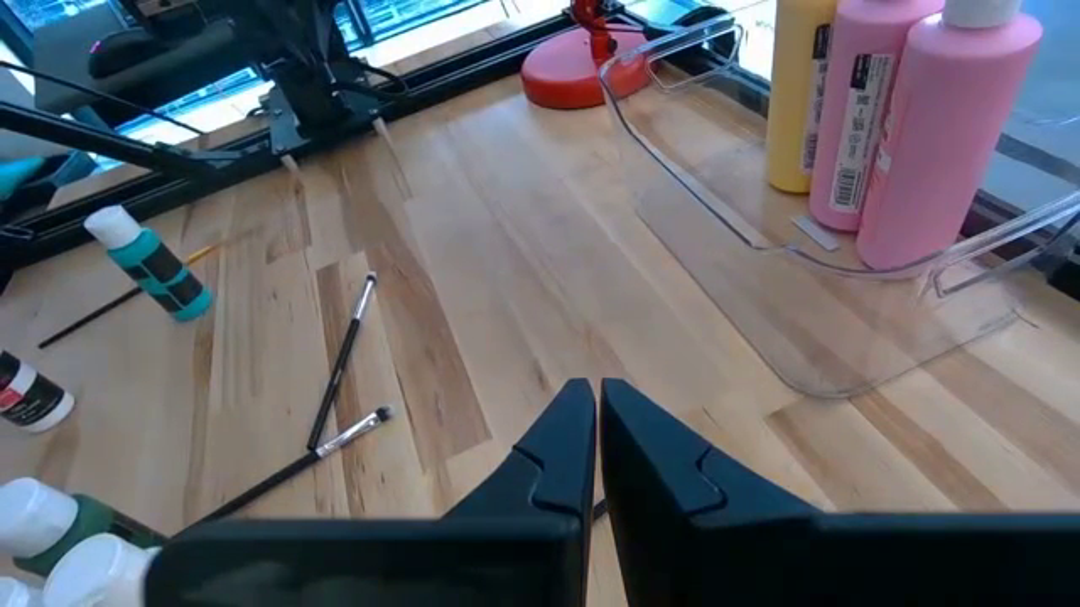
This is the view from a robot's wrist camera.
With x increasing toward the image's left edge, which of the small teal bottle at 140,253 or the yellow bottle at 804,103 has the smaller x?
The yellow bottle.
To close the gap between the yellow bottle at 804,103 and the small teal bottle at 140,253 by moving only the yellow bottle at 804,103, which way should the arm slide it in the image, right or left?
Left.
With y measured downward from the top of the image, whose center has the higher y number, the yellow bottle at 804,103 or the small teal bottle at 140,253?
The small teal bottle.
